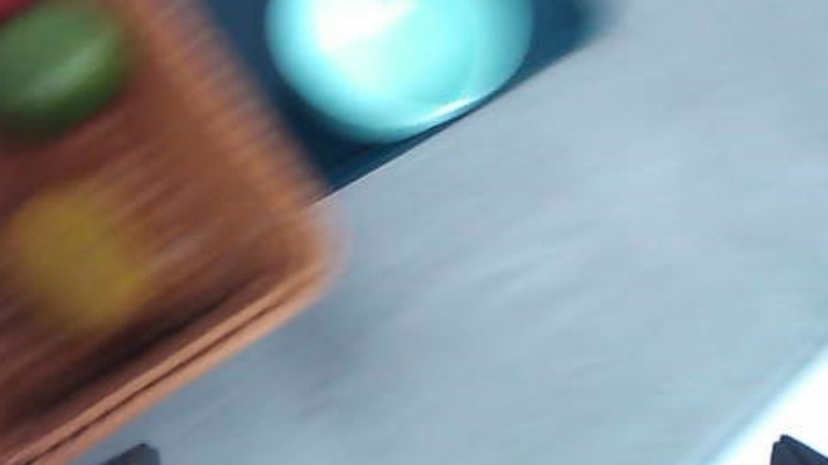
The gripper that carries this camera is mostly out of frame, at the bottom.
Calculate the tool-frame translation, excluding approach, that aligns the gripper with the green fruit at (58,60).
Left 19.5 cm and up 2.5 cm
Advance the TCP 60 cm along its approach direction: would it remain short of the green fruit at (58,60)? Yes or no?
No
